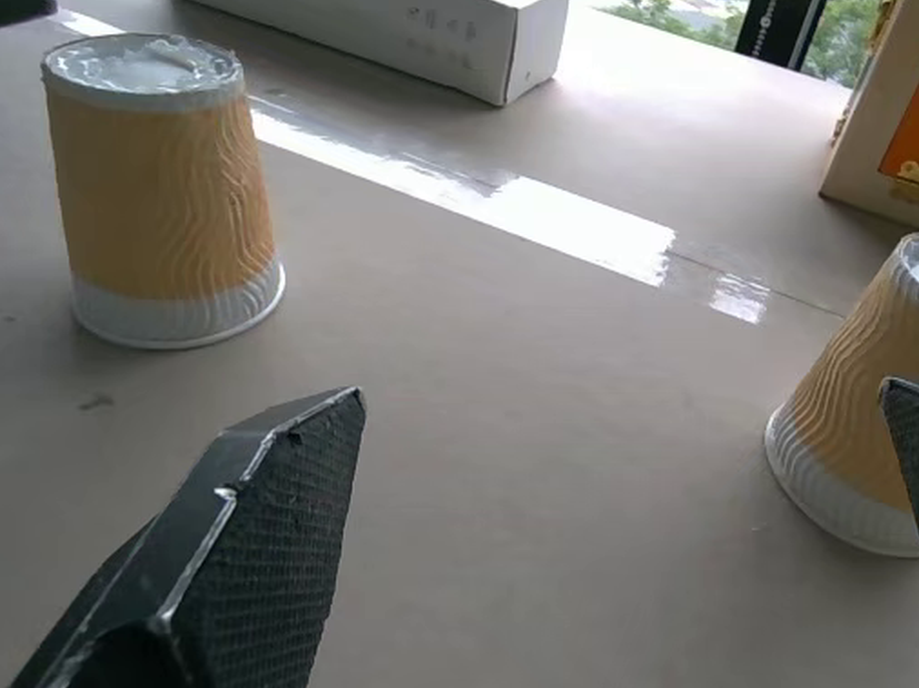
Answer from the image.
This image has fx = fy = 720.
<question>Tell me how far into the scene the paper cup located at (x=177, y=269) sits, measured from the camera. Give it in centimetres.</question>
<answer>23.5</answer>
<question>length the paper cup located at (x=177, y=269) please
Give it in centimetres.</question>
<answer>10.3</answer>
